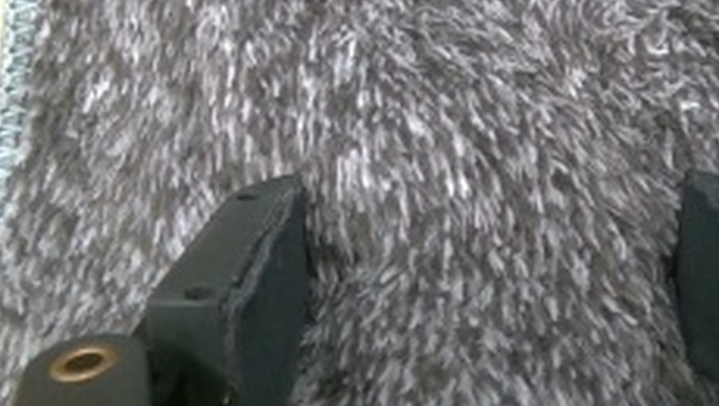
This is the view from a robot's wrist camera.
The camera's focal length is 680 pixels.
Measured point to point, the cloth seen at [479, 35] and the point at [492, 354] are 5.2 centimetres apart.
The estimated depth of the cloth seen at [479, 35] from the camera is 11.0 centimetres.
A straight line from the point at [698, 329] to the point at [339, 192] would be 5.2 centimetres long.
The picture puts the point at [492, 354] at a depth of 8.9 centimetres.
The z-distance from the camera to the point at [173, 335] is 6.9 centimetres.
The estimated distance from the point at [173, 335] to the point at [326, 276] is 3.1 centimetres.
